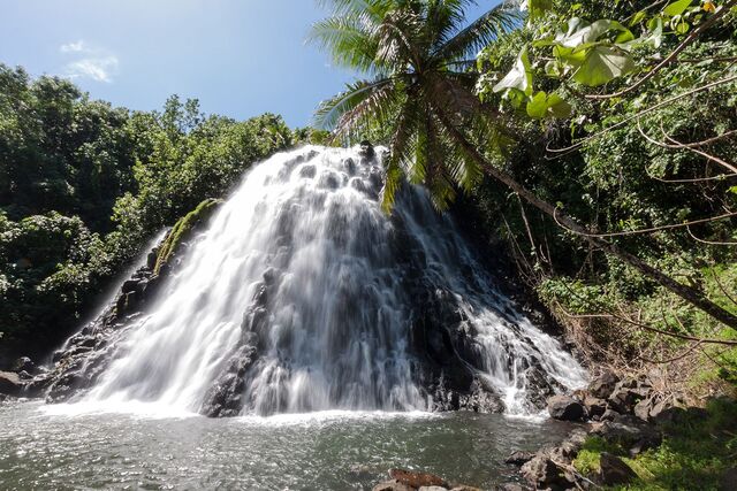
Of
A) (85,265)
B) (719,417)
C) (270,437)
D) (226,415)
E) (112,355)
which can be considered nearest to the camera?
(719,417)

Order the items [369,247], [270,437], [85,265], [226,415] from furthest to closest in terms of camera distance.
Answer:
[85,265] > [369,247] > [226,415] > [270,437]

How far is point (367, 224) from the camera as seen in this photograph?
16.8 meters

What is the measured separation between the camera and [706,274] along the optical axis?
31.0 ft

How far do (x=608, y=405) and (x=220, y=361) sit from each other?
32.5ft

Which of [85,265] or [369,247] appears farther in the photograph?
[85,265]

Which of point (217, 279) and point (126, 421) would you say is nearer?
point (126, 421)

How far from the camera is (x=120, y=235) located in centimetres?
2255

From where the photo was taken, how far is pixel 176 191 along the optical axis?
24766 millimetres

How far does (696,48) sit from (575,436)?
9.80 metres

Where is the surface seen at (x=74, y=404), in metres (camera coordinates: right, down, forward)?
(-8.36, 4.52, 11.32)

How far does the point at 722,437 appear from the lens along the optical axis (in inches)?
223

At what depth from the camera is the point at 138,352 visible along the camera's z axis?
13.0 meters

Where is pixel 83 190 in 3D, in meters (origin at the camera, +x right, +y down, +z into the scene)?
(-20.99, -4.07, 29.33)

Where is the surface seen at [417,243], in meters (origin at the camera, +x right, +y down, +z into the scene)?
(2.09, -0.10, 17.00)

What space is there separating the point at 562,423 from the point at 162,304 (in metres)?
14.1

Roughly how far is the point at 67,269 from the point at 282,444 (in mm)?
17289

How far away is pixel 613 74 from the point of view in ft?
3.24

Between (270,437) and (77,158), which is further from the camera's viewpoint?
(77,158)

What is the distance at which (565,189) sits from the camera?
15.4 m

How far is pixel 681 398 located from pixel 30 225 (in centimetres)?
2636

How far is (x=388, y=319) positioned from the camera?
1329 centimetres

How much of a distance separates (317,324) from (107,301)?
12.5m
